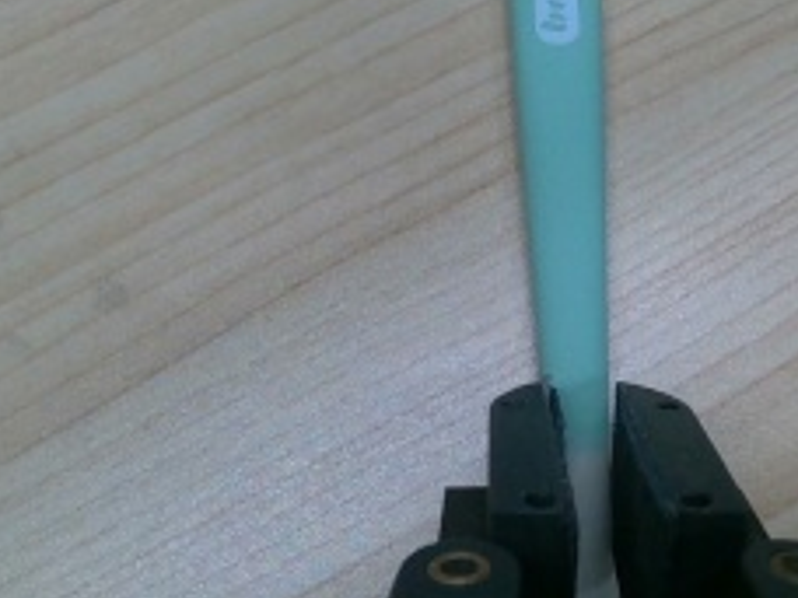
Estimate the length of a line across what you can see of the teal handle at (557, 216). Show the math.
Actual size ≈ 1.1 cm
Edges: (527, 218), (603, 214)
Size in pixels = √((603 - 527)² + (218 - 214)²) = 76 px
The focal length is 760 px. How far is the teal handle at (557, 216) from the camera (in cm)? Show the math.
Distance from the camera = focal length · actual size / size in pixels = 760 · 1.1 / 76 = 11.0 cm
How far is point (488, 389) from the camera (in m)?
0.115
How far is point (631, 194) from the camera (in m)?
0.121
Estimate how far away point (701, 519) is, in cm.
7.4
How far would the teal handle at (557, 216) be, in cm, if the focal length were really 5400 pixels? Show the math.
Distance from the camera = focal length · actual size / size in pixels = 5400 · 1.1 / 76 = 78.2 cm
